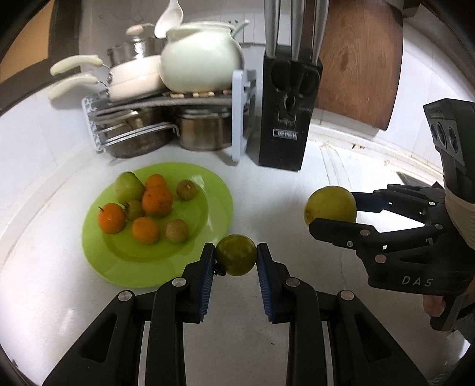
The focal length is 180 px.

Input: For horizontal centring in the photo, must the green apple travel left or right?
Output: right
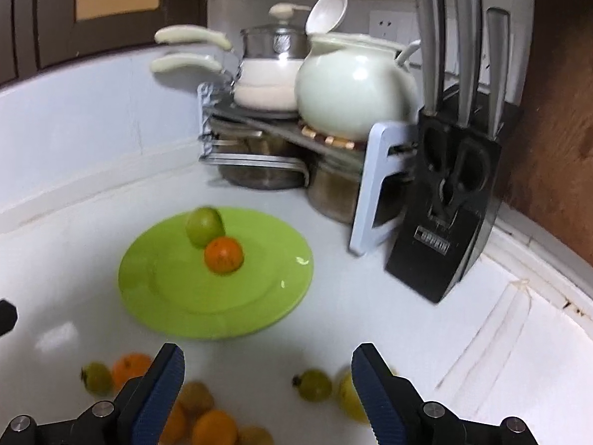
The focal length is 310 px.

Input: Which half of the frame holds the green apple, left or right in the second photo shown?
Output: left
